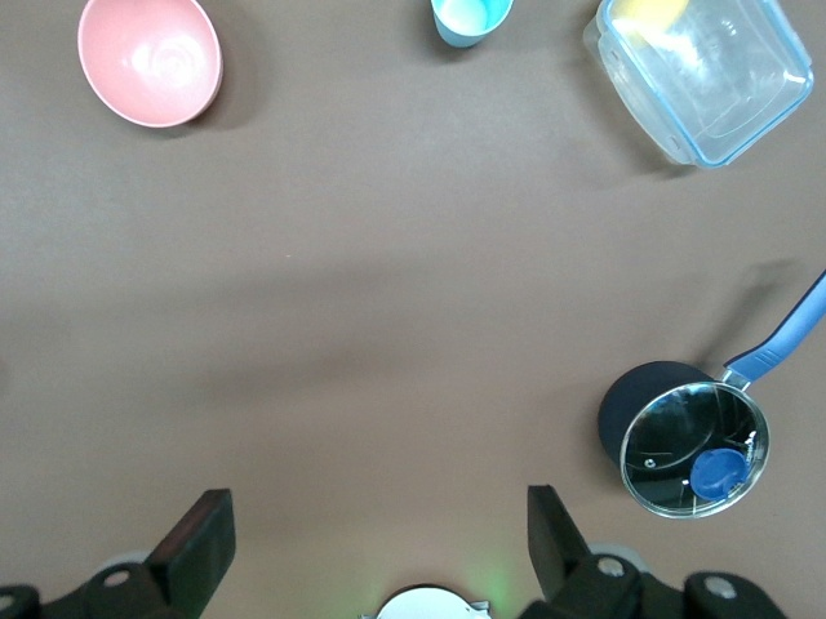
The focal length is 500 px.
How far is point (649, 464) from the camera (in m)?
0.578
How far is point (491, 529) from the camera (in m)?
0.681
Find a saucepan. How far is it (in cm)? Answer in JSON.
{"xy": [684, 432], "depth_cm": 58.1}
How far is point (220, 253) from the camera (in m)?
0.584
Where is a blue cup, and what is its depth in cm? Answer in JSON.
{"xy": [466, 22], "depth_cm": 50.5}
